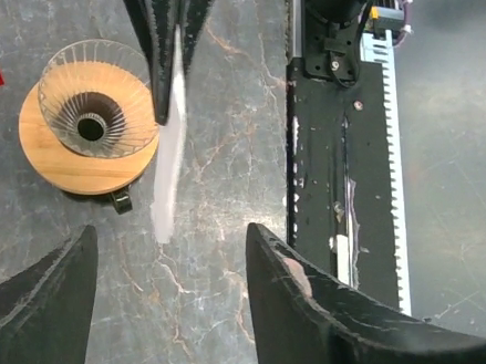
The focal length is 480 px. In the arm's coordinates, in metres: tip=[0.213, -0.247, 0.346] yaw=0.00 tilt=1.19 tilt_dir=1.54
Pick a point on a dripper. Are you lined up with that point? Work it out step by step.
Dripper: pixel (87, 119)
Going straight down, the gripper lands at: (142, 300)
Offset right in the image ≈ -0.053 m
Offset up in the image ≈ 0.150 m
Image right, in the arm's axes = (cos(yaw), sin(yaw)) = (cos(0.00), sin(0.00)) = (1.000, 0.000)
Image up, in the arm's axes = (-sin(yaw), cos(yaw)) = (0.000, 1.000)
Move = offset right × image right + offset up × image up = -0.053 × (1.000, 0.000) + 0.150 × (0.000, 1.000) = (-0.053, 0.150) m
Goal = tip + move = (0.213, -0.247) + (-0.053, 0.150) = (0.160, -0.097) m
Length of the move = √((-0.053)² + 0.150²) = 0.159 m
Lined up (within 0.02 m)? 0.159 ≥ 0.02, so no
